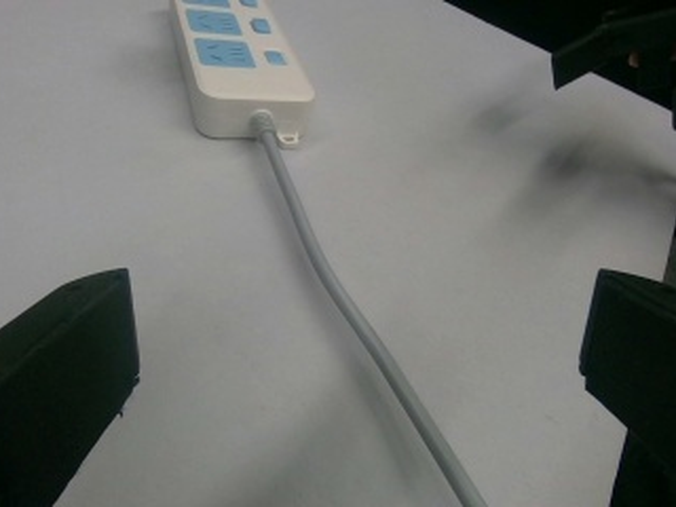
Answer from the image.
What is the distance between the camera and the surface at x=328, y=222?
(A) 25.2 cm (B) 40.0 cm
A
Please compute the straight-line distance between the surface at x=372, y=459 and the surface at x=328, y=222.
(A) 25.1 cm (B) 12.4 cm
B
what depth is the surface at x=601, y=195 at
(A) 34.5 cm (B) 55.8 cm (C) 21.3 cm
A
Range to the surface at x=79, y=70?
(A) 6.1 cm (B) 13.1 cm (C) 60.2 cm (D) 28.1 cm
D
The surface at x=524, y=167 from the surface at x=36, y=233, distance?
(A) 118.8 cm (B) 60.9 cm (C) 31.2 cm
C
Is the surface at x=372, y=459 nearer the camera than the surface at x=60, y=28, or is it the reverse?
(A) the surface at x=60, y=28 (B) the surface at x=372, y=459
B
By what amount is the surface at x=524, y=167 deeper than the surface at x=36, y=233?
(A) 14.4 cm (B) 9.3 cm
A
